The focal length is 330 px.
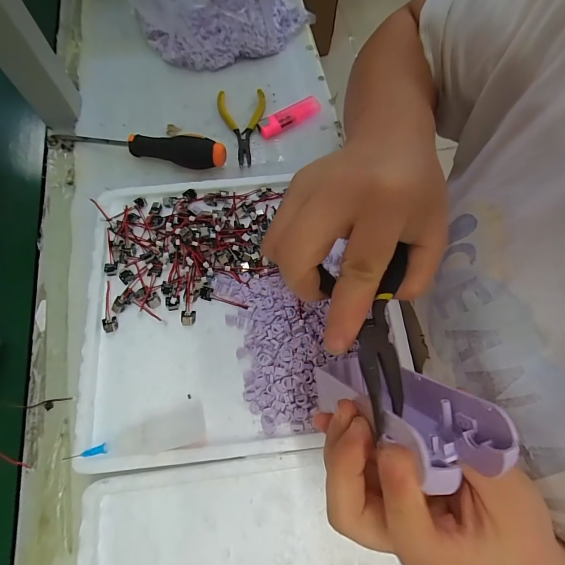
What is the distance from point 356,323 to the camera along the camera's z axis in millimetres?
154

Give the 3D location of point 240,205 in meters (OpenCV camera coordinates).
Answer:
(-0.041, -0.076, 0.329)

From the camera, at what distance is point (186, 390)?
0.275 meters

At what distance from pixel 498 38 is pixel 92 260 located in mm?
356

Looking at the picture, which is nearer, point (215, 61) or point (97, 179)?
point (97, 179)

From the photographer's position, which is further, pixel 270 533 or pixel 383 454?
pixel 270 533

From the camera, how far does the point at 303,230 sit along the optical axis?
0.165 m

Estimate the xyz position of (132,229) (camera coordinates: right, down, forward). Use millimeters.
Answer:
(-144, -51, 318)

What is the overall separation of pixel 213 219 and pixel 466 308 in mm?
225

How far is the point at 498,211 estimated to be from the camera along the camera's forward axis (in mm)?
204

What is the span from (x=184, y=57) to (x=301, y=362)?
387 millimetres

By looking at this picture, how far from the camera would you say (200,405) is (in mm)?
271

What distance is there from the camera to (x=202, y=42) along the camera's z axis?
15.97 inches

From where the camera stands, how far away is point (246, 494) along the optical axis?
25.1cm

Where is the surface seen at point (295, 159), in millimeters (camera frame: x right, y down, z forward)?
(15, -138, 375)

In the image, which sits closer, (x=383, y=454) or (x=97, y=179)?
(x=383, y=454)

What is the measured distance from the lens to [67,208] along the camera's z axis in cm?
34.9

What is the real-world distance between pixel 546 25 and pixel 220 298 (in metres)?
0.286

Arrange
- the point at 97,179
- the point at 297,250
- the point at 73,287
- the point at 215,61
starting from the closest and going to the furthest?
the point at 297,250 < the point at 73,287 < the point at 97,179 < the point at 215,61

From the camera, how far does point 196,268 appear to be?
304 millimetres

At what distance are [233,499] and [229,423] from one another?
0.175 ft

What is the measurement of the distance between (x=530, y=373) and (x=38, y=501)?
0.357 metres

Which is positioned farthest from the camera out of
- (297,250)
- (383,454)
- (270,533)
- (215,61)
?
(215,61)
